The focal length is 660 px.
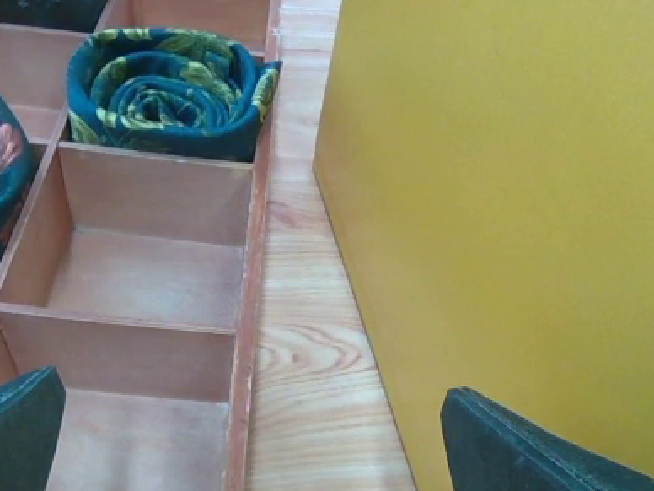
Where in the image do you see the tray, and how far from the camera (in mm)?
(241, 343), 213 mm

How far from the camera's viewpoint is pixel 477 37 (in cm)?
18.4

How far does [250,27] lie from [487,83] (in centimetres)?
25.6

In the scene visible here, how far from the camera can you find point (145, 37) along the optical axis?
31.3 centimetres

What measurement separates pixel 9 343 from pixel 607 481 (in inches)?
7.64

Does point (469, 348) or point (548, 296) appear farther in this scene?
point (469, 348)

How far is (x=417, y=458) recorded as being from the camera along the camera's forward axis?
0.768 ft

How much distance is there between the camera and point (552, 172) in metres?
0.155

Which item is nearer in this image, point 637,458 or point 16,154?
point 637,458

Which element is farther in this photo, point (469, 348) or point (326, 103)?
point (326, 103)

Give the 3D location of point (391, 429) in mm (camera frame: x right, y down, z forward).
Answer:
(25, 71, 252)

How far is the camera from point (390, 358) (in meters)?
0.254

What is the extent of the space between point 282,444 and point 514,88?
14.6 centimetres

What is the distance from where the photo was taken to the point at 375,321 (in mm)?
269

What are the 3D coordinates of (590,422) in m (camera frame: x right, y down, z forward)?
(0.056, 0.038, 0.143)

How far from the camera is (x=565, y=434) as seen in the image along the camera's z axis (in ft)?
0.495

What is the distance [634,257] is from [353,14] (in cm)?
18.1

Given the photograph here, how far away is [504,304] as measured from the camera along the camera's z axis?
0.573ft
